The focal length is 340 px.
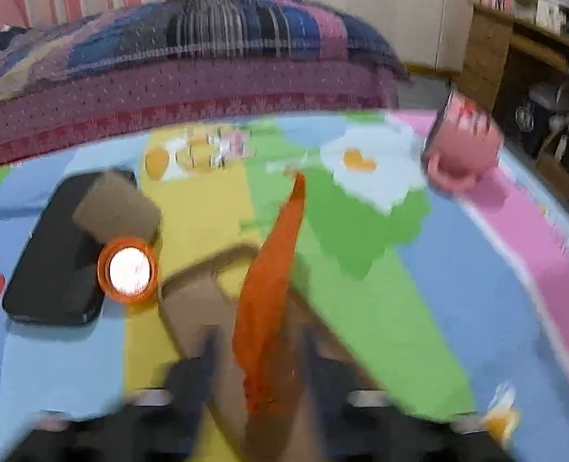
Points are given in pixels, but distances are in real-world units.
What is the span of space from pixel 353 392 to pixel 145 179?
0.888 ft

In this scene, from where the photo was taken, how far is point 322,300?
20.8cm

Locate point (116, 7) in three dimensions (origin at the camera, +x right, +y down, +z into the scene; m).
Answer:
(-1.330, -1.881, 2.105)

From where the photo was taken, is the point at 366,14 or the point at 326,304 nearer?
the point at 326,304

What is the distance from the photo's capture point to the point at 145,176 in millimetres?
292

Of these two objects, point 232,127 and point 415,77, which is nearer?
point 232,127

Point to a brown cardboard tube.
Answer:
(119, 213)

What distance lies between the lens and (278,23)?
34.68 inches

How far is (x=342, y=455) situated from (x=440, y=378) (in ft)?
0.450

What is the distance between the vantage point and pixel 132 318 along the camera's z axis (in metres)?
0.191

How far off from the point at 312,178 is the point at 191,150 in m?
0.121

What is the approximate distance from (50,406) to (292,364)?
0.144m

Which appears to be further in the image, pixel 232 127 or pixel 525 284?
pixel 232 127

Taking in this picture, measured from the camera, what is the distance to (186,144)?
1.062 feet

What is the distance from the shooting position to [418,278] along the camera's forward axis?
0.225 meters

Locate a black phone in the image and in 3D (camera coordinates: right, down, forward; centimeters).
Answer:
(66,260), at (-15.1, 1.9, 20.2)

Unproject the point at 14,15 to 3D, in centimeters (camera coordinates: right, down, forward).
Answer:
(-215.9, -186.3, 168.4)

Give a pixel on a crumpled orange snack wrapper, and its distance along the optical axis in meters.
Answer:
(267,298), 0.113 meters

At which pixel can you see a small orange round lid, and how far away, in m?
[128, 271], 0.195 m

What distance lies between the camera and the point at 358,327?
0.195m

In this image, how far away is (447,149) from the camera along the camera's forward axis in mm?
294
